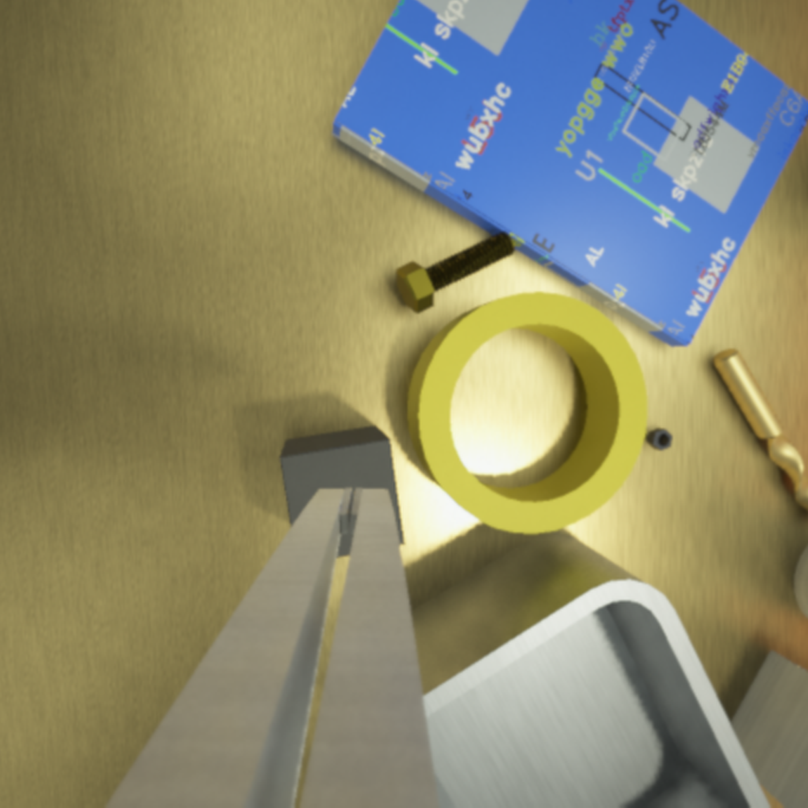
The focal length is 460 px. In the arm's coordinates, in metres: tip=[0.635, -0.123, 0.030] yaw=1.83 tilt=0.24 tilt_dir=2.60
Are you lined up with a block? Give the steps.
Block: at (338, 470)
Going straight down, the gripper lands at: (343, 463)
Gap right in the image ≈ -0.002 m
Gap up in the image ≈ -0.003 m
Image right, in the arm's axes = (cos(yaw), sin(yaw)) = (cos(1.83), sin(1.83)) = (-0.256, 0.967)
Image up, in the arm's axes = (-sin(yaw), cos(yaw)) = (-0.967, -0.256)
Move = gap right * image right + gap up * image up = -0.002 * (-0.256, 0.967) + (-0.003) * (-0.967, -0.256) = (0.003, -0.001) m
Goal = tip + move = (0.635, -0.123) + (0.003, -0.001) = (0.638, -0.124) m
Distance to move = sqrt(0.003^2 + (-0.001)^2) = 0.003 m
Lined up (within 0.02 m)? 0.003 < 0.02, so yes
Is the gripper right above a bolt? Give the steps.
Bolt: at (449, 271)
Going straight down, the gripper lands at: (343, 463)
Gap right in the image ≈ 0.048 m
Gap up in the image ≈ 0.075 m
Image right, in the arm's axes = (cos(yaw), sin(yaw)) = (cos(1.83), sin(1.83)) = (-0.256, 0.967)
Image up, in the arm's axes = (-sin(yaw), cos(yaw)) = (-0.967, -0.256)
Move = gap right * image right + gap up * image up = 0.048 * (-0.256, 0.967) + 0.075 * (-0.967, -0.256) = (-0.085, 0.027) m
Goal = tip + move = (0.635, -0.123) + (-0.085, 0.027) = (0.550, -0.096) m
Distance to move = sqrt((-0.085)^2 + 0.027^2) = 0.089 m
Lined up (within 0.02 m)? 0.089 >= 0.02, so no
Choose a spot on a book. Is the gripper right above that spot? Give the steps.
Book: at (581, 130)
Going straight down, the gripper lands at: (343, 463)
Gap right in the image ≈ 0.109 m
Gap up in the image ≈ 0.140 m
Image right, in the arm's axes = (cos(yaw), sin(yaw)) = (cos(1.83), sin(1.83)) = (-0.256, 0.967)
Image up, in the arm's axes = (-sin(yaw), cos(yaw)) = (-0.967, -0.256)
Move = gap right * image right + gap up * image up = 0.109 * (-0.256, 0.967) + 0.140 * (-0.967, -0.256) = (-0.163, 0.070) m
Goal = tip + move = (0.635, -0.123) + (-0.163, 0.070) = (0.472, -0.053) m
Distance to move = sqrt((-0.163)^2 + 0.070^2) = 0.177 m
Lined up (within 0.02 m)? 0.177 >= 0.02, so no
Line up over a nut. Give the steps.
Nut: at (663, 443)
Going straight down, the gripper lands at: (343, 463)
Gap right in the image ≈ 0.161 m
Gap up in the image ≈ -0.003 m
Image right, in the arm's axes = (cos(yaw), sin(yaw)) = (cos(1.83), sin(1.83)) = (-0.256, 0.967)
Image up, in the arm's axes = (-sin(yaw), cos(yaw)) = (-0.967, -0.256)
Move = gap right * image right + gap up * image up = 0.161 * (-0.256, 0.967) + (-0.003) * (-0.967, -0.256) = (-0.038, 0.156) m
Goal = tip + move = (0.635, -0.123) + (-0.038, 0.156) = (0.597, 0.033) m
Distance to move = sqrt((-0.038)^2 + 0.156^2) = 0.161 m
Lined up before moving (within 0.02 m)? 0.161 >= 0.02, so no
